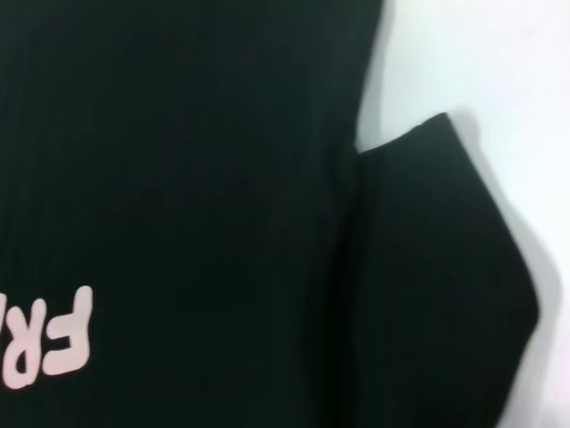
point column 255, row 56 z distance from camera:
12 inches
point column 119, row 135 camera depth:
14 inches
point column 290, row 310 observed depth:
10 inches
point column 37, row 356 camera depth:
12 inches
